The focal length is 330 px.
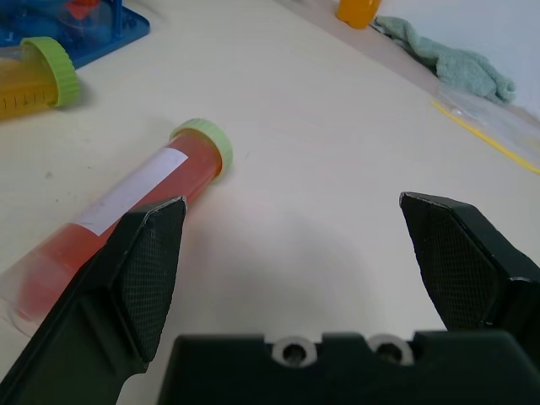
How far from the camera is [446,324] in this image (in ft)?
0.255

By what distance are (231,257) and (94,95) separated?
0.433ft

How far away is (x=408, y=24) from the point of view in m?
0.563

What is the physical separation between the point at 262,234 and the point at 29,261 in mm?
101

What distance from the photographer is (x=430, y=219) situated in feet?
0.278

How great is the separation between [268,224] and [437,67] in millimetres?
494

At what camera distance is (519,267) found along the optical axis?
0.060 metres

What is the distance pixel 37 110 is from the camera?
0.565 ft

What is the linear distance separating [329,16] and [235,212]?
491 mm

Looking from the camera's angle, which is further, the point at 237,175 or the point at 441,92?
the point at 441,92

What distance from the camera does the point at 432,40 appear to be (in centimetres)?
55.2

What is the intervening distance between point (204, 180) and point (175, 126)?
6.2 cm

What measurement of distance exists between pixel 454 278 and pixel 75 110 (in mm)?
197

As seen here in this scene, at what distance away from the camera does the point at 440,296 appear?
81mm

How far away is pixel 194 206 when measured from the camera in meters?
0.173

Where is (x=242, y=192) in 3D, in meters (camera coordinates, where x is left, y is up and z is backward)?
(0.015, 0.005, -0.190)

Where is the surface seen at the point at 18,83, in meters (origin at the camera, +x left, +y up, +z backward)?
(0.117, 0.056, -0.154)

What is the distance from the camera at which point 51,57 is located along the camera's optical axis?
6.34 inches

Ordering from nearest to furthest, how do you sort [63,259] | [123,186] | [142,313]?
[142,313] < [63,259] < [123,186]

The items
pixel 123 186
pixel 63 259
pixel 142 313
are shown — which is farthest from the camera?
pixel 123 186

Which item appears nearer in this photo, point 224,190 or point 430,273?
point 430,273

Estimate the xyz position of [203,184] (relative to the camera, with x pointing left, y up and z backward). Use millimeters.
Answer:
(32, 9, -164)

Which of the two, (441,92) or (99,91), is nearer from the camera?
(99,91)
